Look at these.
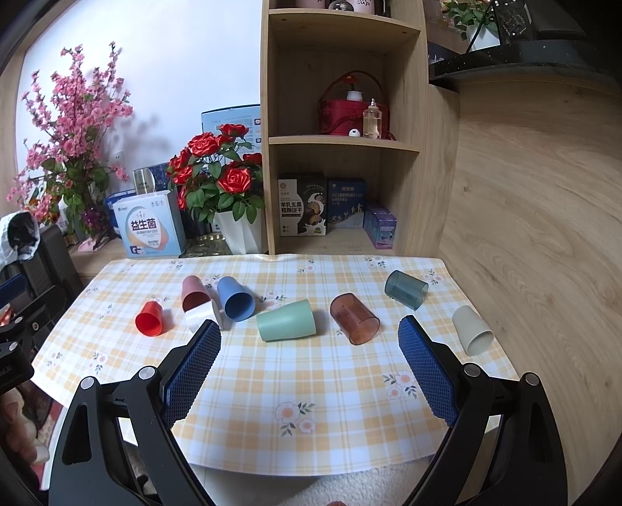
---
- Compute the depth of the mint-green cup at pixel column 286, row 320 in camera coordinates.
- 43.3 centimetres
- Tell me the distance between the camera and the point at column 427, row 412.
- 30.3 centimetres
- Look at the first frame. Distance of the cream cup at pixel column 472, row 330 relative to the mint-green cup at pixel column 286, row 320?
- 37.3 centimetres
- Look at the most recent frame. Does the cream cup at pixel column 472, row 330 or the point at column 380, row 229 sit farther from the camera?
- the point at column 380, row 229
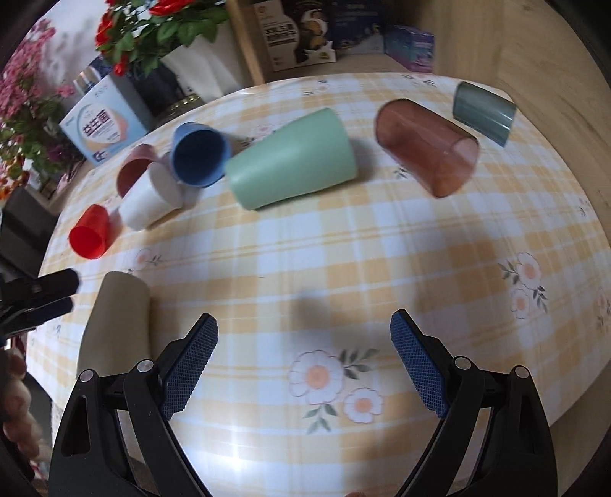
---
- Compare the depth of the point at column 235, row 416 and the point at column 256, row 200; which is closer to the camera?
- the point at column 235, row 416
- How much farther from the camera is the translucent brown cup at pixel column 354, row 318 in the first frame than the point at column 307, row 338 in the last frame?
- 26.6 centimetres
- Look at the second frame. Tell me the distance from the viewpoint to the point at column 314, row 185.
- 19.6 centimetres
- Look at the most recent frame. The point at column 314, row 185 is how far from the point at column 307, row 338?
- 12.4 centimetres
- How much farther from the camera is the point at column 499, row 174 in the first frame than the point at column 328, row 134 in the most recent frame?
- 22.7 centimetres
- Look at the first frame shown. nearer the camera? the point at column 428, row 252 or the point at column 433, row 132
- the point at column 433, row 132
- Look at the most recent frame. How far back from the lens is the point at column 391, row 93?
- 30.4 centimetres
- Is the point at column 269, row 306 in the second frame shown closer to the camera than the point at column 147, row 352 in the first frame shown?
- yes
